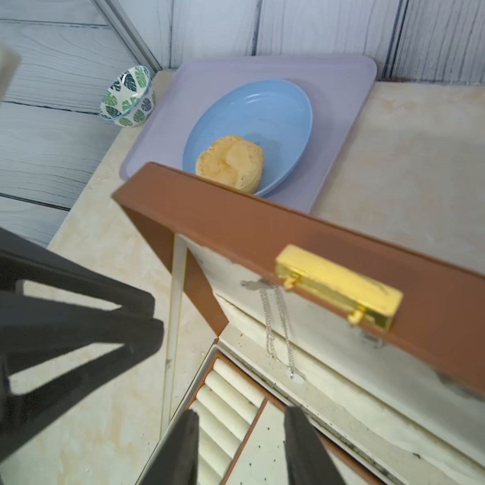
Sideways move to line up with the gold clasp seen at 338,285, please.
Right 2.5 cm.

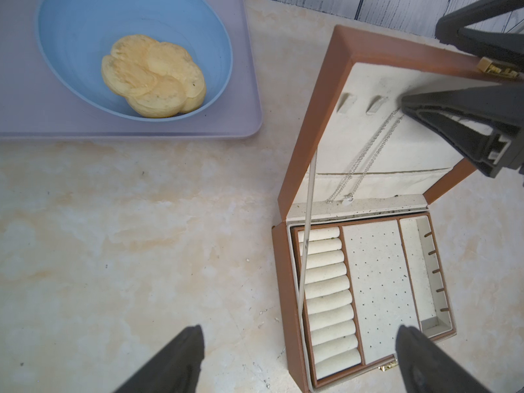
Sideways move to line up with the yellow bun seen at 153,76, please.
Left 15.5 cm.

